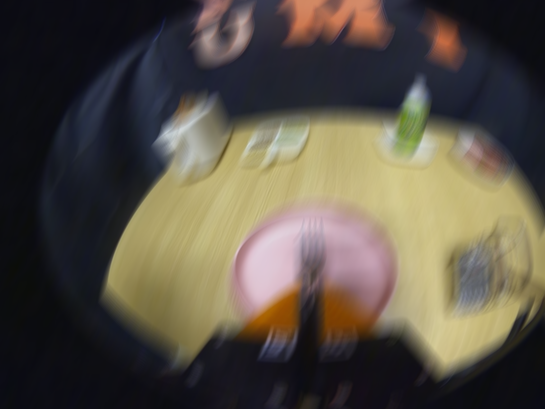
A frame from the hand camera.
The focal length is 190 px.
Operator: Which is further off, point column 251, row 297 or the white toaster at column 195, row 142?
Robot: the white toaster at column 195, row 142
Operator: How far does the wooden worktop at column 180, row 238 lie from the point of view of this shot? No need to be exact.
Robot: ~32 cm
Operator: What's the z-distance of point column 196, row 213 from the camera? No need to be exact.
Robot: ~36 cm
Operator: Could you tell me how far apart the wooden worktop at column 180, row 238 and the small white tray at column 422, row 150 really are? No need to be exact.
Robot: ~58 cm
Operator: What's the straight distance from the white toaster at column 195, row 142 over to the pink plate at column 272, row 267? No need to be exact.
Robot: ~36 cm
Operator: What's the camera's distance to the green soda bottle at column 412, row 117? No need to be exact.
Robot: ~26 cm
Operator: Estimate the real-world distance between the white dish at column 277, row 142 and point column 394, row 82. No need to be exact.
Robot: ~50 cm
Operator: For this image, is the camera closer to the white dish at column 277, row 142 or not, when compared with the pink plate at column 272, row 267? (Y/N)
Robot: N
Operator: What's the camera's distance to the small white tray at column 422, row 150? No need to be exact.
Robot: ~32 cm
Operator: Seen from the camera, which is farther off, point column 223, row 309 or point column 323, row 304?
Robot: point column 223, row 309
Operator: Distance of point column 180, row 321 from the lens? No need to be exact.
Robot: ~20 cm
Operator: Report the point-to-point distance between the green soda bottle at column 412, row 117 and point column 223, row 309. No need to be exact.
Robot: ~51 cm
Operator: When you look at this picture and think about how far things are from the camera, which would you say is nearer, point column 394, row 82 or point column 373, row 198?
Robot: point column 373, row 198
